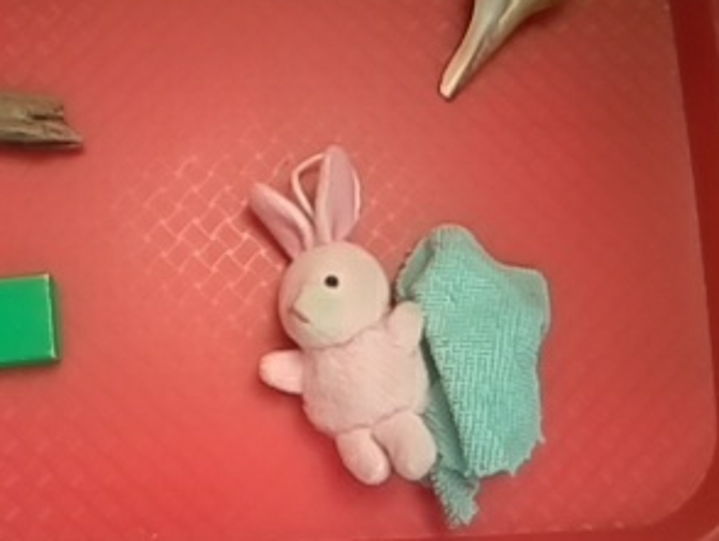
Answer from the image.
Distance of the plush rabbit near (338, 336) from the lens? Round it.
Measured from the camera, the plush rabbit near (338, 336) is 11in away.
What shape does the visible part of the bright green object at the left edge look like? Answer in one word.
Rectangle
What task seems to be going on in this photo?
Picking or sorting assorted objects
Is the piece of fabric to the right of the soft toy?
Yes, it's on the toy's right.
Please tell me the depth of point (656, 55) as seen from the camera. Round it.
In camera coordinates, point (656, 55) has a depth of 14in.
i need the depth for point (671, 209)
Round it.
In camera coordinates, point (671, 209) has a depth of 13in.
